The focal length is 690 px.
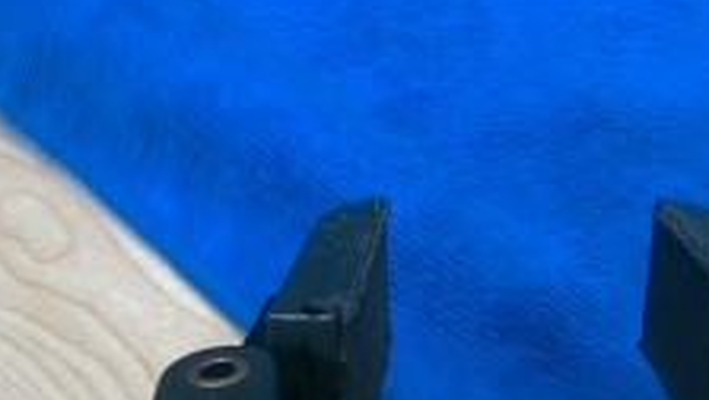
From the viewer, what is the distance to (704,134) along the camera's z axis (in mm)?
150

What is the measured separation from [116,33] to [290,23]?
0.148ft

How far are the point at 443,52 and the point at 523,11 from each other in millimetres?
25

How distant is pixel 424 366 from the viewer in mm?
124

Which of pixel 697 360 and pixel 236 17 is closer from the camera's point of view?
pixel 697 360

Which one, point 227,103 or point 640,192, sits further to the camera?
point 227,103

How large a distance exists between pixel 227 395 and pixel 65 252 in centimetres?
11.4

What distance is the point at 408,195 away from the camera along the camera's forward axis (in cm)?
14.8

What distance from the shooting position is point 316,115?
0.169 metres

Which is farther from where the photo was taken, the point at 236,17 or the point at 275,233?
the point at 236,17

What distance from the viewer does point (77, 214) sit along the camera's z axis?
171mm

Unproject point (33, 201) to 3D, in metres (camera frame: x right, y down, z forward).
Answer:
(-0.074, 0.000, 0.174)

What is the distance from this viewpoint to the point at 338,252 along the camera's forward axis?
84 millimetres

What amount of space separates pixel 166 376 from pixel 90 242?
106 mm

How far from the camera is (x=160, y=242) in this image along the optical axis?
0.533 ft

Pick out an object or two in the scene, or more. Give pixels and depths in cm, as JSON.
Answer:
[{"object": "blue cloth", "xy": [453, 68], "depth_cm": 17.1}]

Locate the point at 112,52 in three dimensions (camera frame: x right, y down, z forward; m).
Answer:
(-0.061, -0.038, 0.188)

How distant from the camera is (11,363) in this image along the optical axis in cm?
15.4
